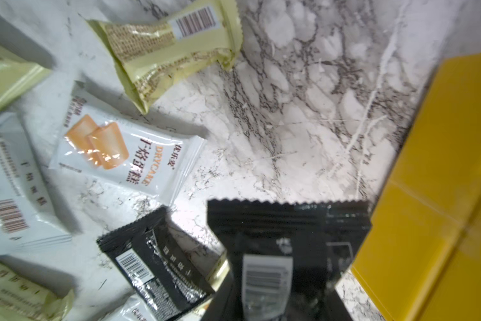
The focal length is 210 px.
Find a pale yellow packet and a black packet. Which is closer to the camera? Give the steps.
Pale yellow packet: pixel (160, 52), depth ~ 11.9 cm
Black packet: pixel (141, 248), depth ~ 15.4 cm
Comparison: 11.9 < 15.4
Answer: pale yellow packet
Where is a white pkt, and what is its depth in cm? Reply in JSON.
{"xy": [145, 158], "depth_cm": 14.1}
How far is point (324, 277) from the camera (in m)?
0.065
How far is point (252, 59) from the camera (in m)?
0.155
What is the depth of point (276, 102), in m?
0.167
